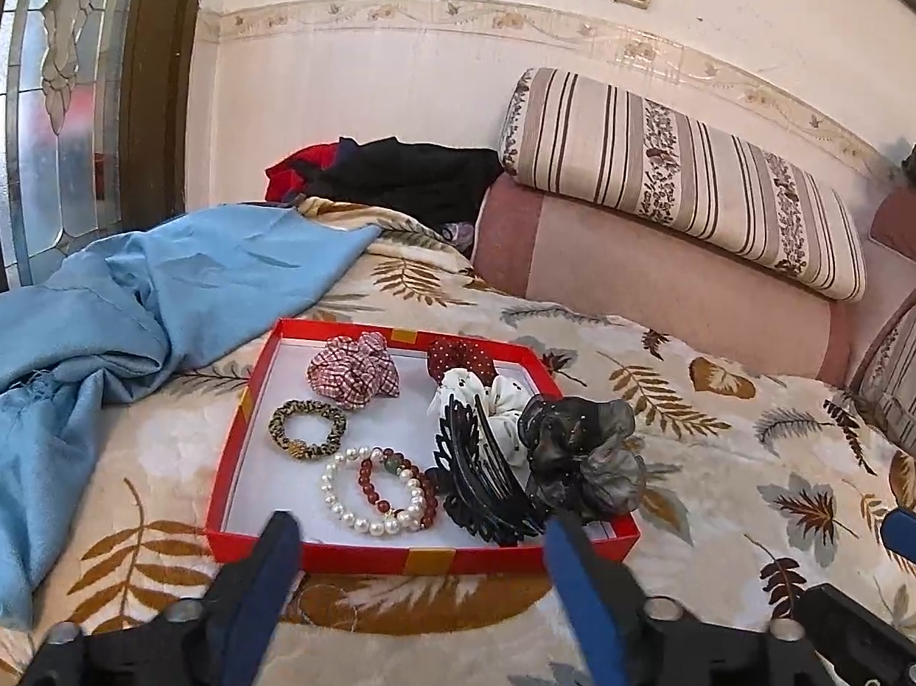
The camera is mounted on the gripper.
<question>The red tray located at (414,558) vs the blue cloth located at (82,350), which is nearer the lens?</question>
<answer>The red tray</answer>
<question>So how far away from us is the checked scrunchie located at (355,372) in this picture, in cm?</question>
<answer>Approx. 34.7 cm</answer>
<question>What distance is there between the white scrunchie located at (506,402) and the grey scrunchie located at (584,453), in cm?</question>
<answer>Approx. 10.1 cm</answer>
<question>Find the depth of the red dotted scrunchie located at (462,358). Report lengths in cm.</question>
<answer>Approx. 39.2 cm</answer>
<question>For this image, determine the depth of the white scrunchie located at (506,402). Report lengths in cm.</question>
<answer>Approx. 35.3 cm</answer>
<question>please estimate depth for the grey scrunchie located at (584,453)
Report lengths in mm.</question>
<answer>Approx. 262 mm</answer>
